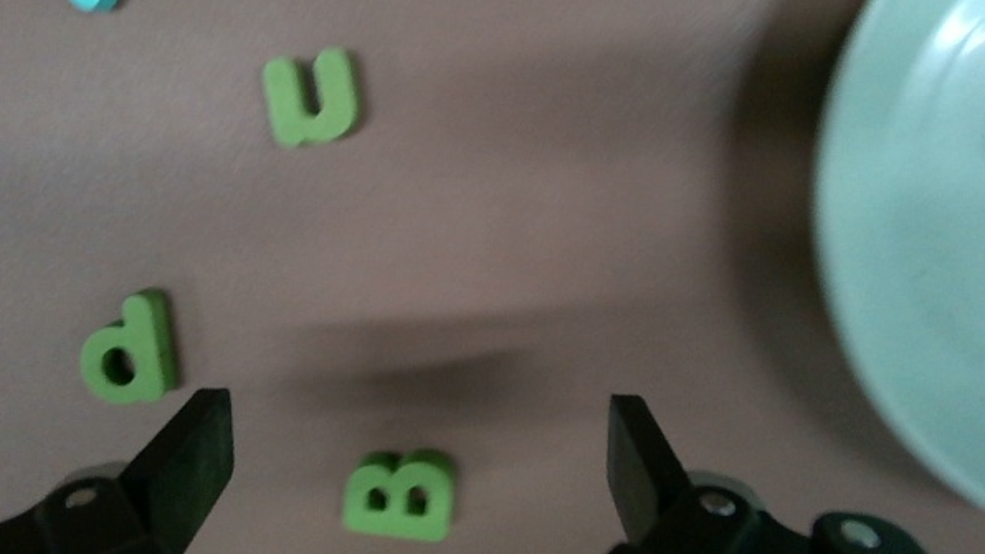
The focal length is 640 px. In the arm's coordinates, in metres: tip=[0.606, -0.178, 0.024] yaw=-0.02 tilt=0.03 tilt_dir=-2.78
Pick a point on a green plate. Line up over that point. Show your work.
Green plate: at (903, 143)
Spot straight below the gripper: (429, 382)
Error right in the picture ≈ 0.128 m
Error up in the picture ≈ 0.069 m
Picture right, in the arm's axes = (cos(yaw), sin(yaw)) = (cos(-0.02), sin(-0.02)) = (1.000, -0.020)
Picture up, in the arm's axes = (-sin(yaw), cos(yaw)) = (0.020, 1.000)
Move = error right × picture right + error up × picture up = 0.128 × (1.000, -0.020) + 0.069 × (0.020, 1.000) = (0.129, 0.066) m
Goal = tip + move = (0.606, -0.178) + (0.129, 0.066) = (0.735, -0.112) m
Length of the move = √(0.129² + 0.066²) = 0.145 m
Lined up already (within 0.02 m)? 0.145 ≥ 0.02, so no
